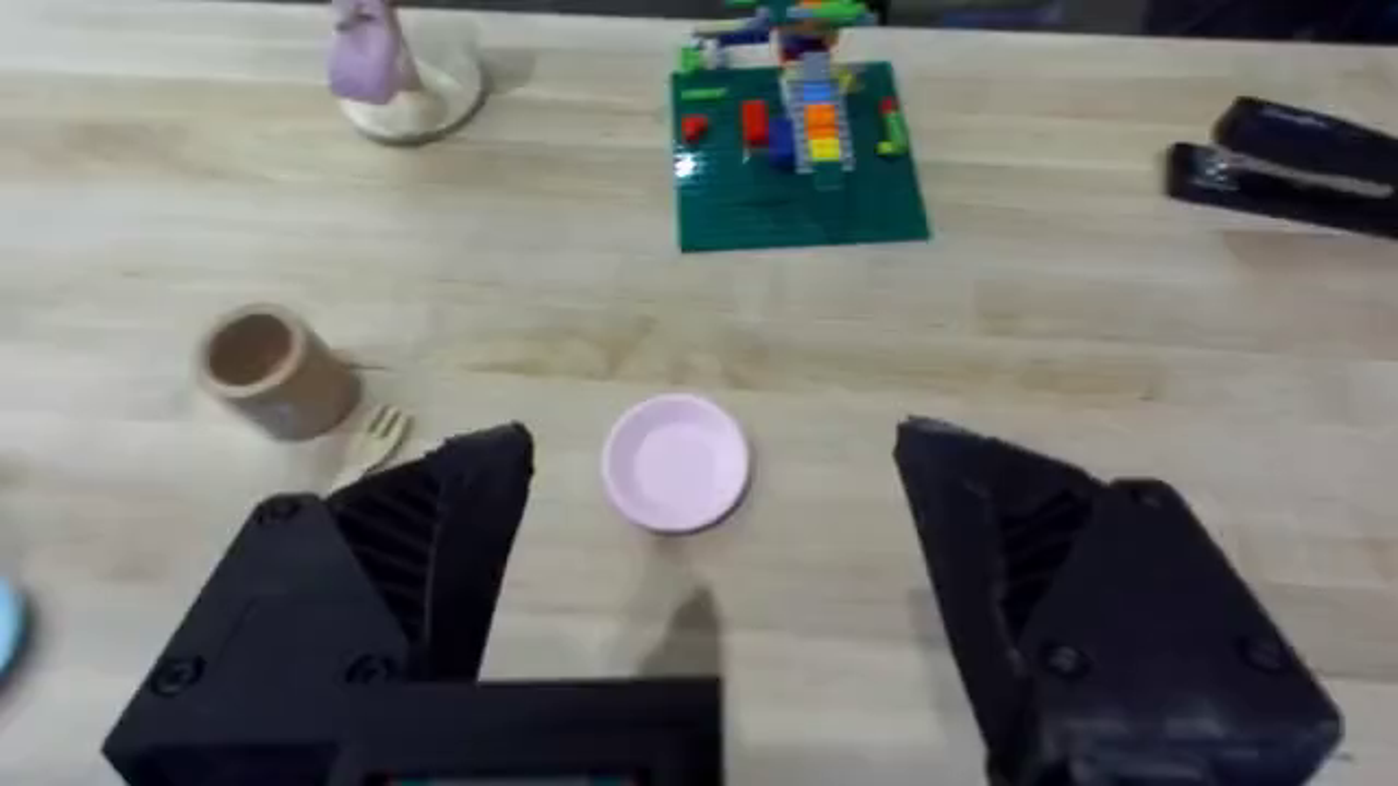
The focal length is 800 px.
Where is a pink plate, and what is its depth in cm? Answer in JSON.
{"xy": [676, 461], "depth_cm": 43.9}
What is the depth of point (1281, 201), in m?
0.502
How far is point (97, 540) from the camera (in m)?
0.433
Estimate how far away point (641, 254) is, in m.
0.508
